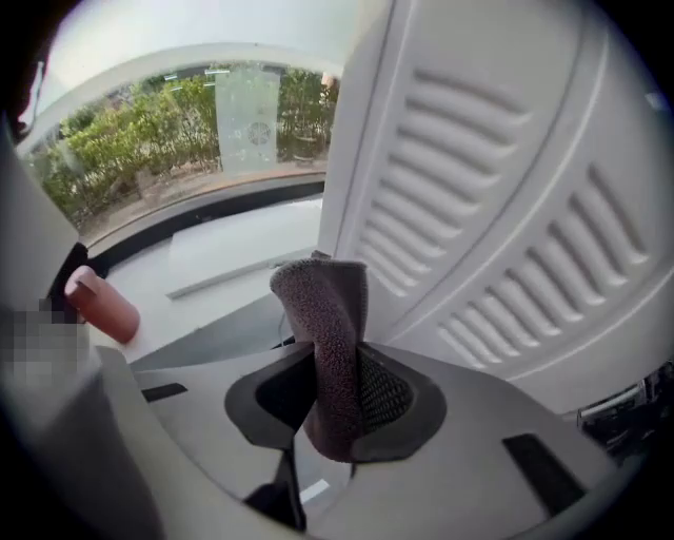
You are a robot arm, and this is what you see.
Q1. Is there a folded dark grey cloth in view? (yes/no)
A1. Yes.

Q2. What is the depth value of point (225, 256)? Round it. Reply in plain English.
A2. Looks like 0.29 m.

